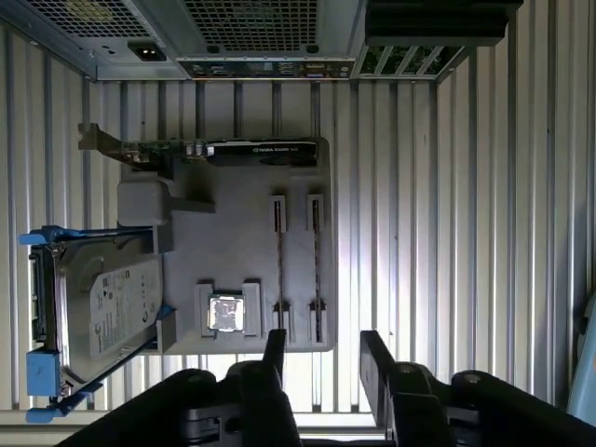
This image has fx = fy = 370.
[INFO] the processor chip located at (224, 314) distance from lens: 360 millimeters
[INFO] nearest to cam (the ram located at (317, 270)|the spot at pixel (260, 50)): the spot at pixel (260, 50)
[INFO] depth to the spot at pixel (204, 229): 368 millimeters
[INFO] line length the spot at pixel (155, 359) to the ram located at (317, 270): 193 millimeters
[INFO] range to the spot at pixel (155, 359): 381 millimeters
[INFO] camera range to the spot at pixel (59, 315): 226 millimeters
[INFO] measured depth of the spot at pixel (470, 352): 377 millimeters
